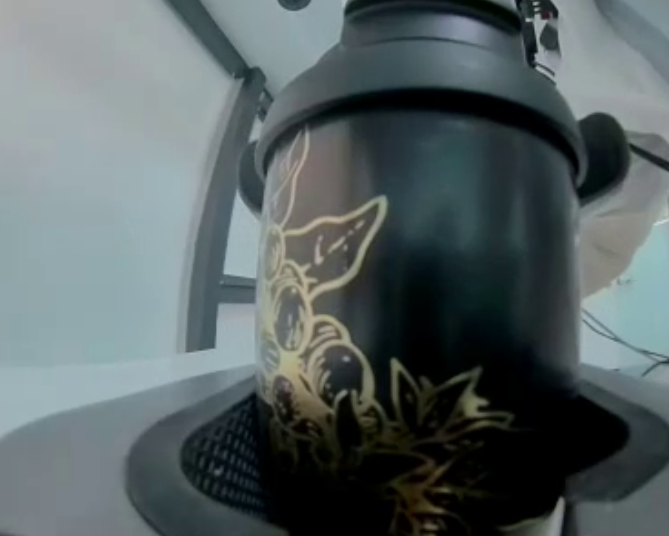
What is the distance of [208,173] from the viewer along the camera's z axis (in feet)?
3.27

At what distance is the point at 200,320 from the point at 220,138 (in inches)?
26.57

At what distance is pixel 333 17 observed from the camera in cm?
93.0

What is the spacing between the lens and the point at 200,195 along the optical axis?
3.233ft

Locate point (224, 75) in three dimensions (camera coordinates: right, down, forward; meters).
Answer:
(-0.507, -0.777, 0.999)

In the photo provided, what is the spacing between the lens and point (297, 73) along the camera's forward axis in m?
1.07

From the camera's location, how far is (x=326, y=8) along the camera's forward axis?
88.6 cm

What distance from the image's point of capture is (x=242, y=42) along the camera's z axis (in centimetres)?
91.7

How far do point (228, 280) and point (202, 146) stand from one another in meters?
0.53

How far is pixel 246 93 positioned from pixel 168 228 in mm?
637

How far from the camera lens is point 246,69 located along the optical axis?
104.0 centimetres

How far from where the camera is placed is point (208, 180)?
99.5cm

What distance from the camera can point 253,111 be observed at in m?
1.10

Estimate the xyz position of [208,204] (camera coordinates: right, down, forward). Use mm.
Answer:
(-467, -218, 991)

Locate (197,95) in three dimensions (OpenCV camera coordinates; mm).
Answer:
(-547, -612, 902)

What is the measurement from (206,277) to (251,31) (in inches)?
36.68
